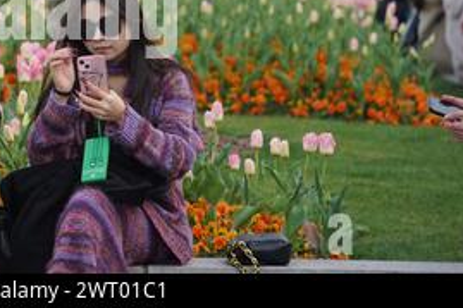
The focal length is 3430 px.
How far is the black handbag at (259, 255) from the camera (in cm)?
1101.7
